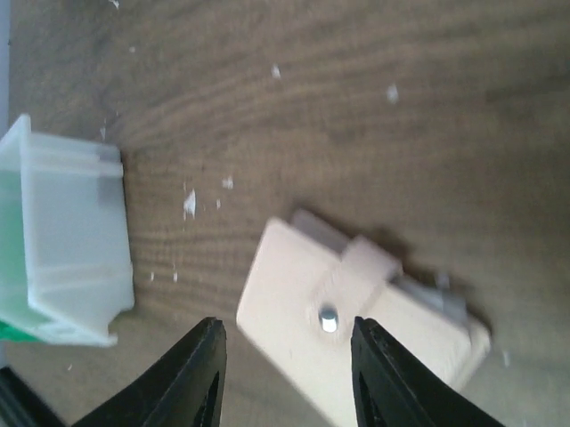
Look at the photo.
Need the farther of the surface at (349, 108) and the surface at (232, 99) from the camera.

The surface at (232, 99).

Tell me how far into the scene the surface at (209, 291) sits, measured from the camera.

0.24 m.

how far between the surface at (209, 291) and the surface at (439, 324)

0.16 m.

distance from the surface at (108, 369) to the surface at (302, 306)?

0.27 m.

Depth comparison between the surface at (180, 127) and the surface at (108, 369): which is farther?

The surface at (108, 369).

